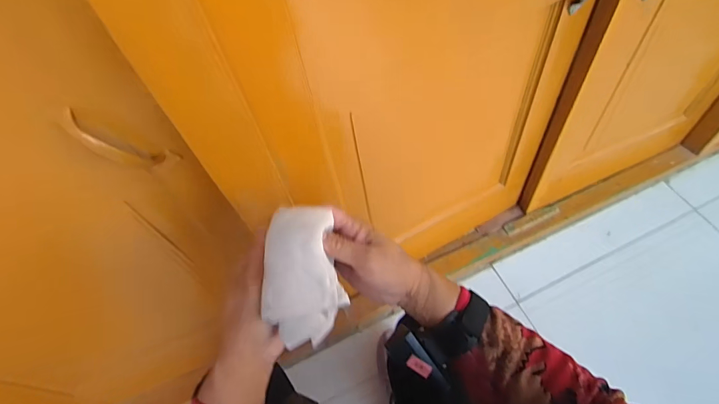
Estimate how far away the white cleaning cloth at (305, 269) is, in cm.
34.8
